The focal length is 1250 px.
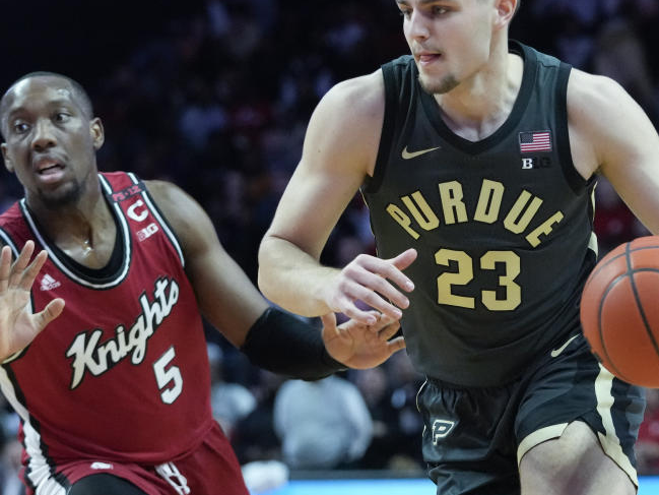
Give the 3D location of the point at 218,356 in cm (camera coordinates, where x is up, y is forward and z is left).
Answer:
(-84, 974, 86)

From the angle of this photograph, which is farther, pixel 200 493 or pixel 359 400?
pixel 359 400

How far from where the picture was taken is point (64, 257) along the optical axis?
4.45m

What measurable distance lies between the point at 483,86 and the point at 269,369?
1.47 m

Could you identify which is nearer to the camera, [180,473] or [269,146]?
[180,473]

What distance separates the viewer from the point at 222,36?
14.4 metres

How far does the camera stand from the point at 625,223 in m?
9.66

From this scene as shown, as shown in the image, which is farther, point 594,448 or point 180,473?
point 180,473

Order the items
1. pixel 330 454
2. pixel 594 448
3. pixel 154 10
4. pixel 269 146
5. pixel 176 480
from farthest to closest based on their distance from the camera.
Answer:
pixel 154 10 > pixel 269 146 > pixel 330 454 > pixel 176 480 > pixel 594 448

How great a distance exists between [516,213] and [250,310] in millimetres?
1253

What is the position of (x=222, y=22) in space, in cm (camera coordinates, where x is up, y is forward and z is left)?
(261, 1450, 124)

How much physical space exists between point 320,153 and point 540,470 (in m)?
1.16

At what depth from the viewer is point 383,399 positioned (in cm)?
903

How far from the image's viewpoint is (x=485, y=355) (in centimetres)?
388

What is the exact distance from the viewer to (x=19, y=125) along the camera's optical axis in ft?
14.7

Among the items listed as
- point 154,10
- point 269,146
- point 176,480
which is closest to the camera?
point 176,480

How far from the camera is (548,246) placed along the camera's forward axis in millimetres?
3845

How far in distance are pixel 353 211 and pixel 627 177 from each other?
7596 millimetres

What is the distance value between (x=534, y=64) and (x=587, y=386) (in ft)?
3.35

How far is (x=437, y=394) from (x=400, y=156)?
0.78 metres

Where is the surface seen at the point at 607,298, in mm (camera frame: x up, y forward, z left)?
(-138, 3397, -755)

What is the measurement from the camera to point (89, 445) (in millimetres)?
4372

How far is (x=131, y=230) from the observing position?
15.2 feet
